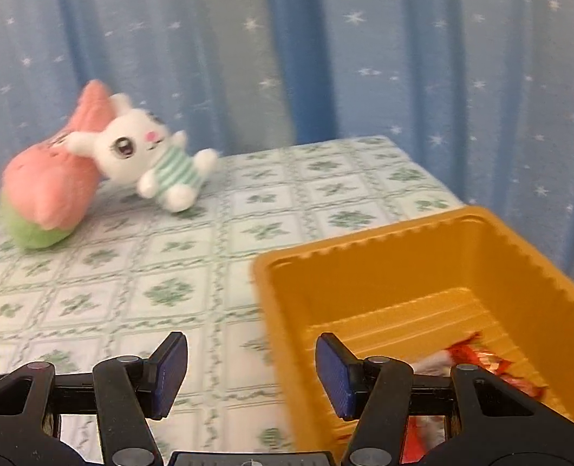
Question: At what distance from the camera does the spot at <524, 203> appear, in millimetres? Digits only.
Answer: 738

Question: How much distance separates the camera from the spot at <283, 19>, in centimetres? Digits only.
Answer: 65.9

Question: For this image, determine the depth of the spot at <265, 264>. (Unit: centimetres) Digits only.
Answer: 29.8

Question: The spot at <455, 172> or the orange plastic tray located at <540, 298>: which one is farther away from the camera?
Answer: spot at <455, 172>

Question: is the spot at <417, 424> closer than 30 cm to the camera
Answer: Yes.

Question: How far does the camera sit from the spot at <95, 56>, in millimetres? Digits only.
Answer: 761

